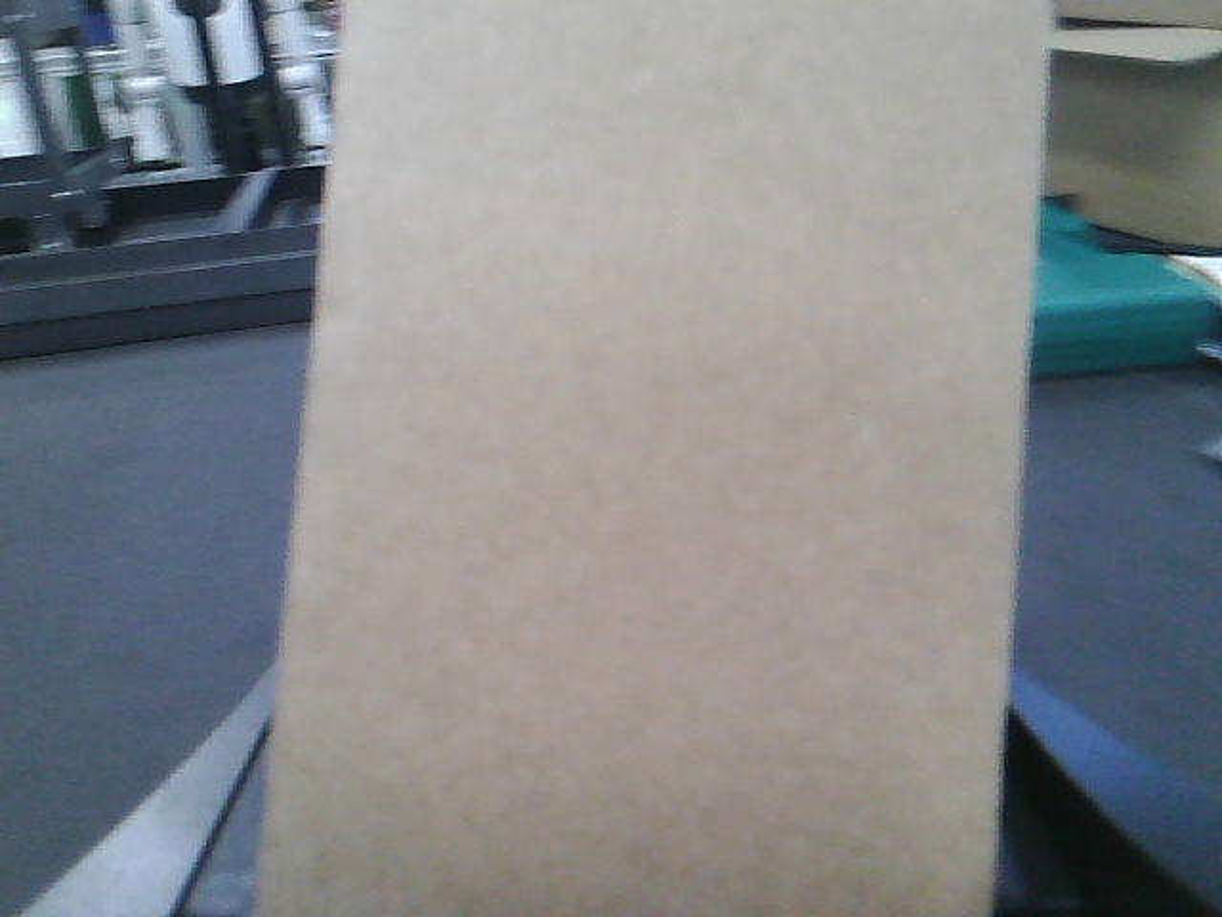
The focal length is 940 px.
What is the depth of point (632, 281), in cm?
7.5
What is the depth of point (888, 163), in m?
0.075
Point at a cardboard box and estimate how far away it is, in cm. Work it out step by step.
Position in the image: (648, 478)
Endpoints: (303, 435), (1017, 482)
Size in pixels = sqrt((1017 - 303)^2 + (482 - 435)^2) = 716 px
Actual size ≈ 5.7 cm
Distance from the camera = focal length * actual size / size in pixels = 940 * 5.7 / 716 = 7.5 cm
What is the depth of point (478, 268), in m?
0.076
